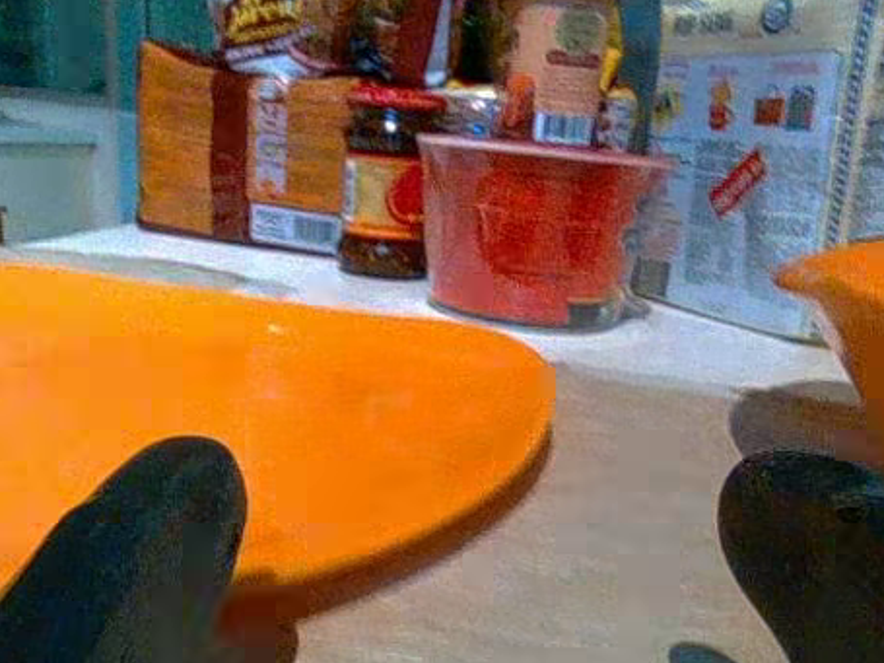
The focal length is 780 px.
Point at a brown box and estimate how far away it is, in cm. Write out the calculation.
Location: (239, 148)
Opposite edges: (227, 240), (249, 74)
Span in the image = √((249 − 227)² + (240 − 74)²) = 167 px
True span ≈ 10.6 cm
Distance = focal length × true span / span in the image = 780 × 10.6 / 167 = 49.5 cm
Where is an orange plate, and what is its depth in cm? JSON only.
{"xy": [374, 428], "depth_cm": 20.9}
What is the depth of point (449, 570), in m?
0.160
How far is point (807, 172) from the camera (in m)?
0.376
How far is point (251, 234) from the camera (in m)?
0.527
